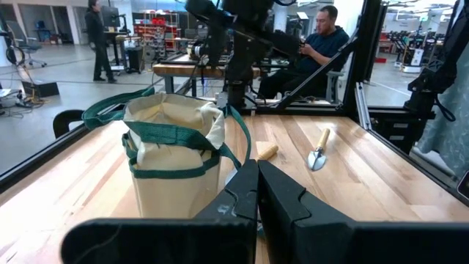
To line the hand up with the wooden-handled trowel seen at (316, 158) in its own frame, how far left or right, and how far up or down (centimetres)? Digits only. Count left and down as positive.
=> [-16.2, 16.7]
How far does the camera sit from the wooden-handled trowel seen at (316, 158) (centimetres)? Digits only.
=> 51.0
